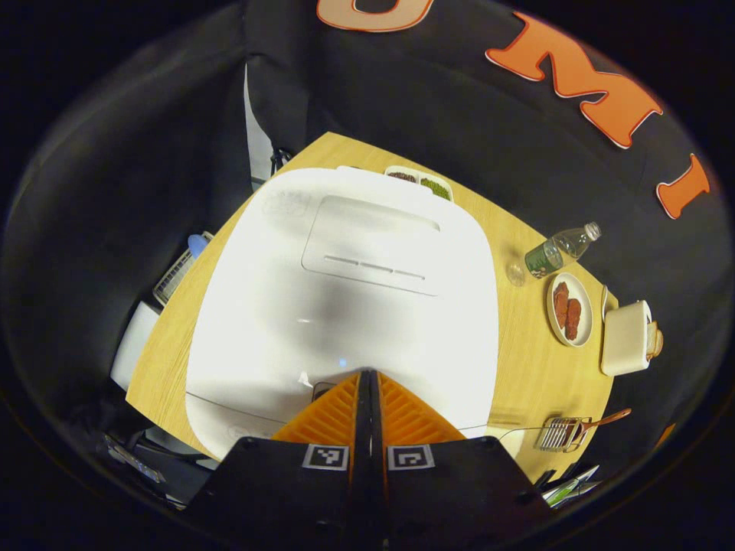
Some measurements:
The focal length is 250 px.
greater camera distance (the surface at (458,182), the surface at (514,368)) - the surface at (458,182)
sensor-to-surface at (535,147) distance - 35.7 cm
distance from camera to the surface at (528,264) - 38.1 cm
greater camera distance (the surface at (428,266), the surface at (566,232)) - the surface at (566,232)
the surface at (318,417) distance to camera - 9.6 cm
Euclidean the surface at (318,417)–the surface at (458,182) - 65.4 cm
